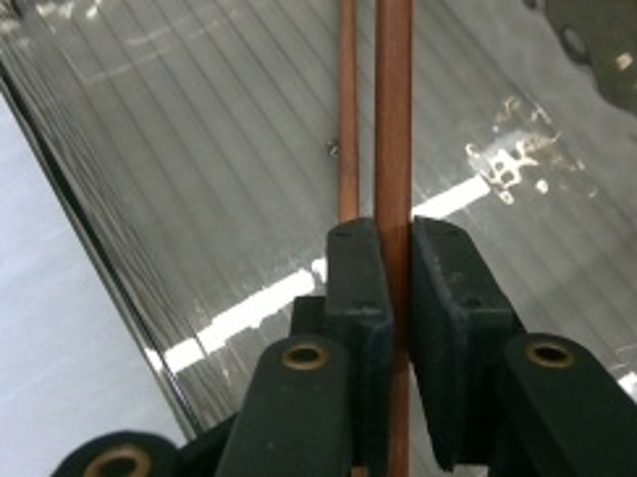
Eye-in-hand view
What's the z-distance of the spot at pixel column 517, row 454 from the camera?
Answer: 65 mm.
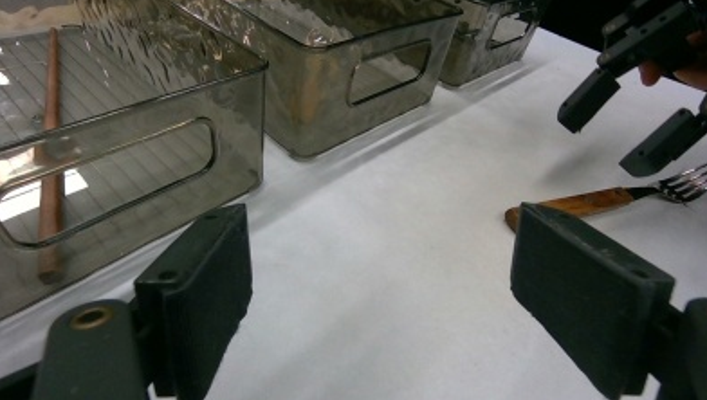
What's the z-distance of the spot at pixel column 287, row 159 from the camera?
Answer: 255 mm.
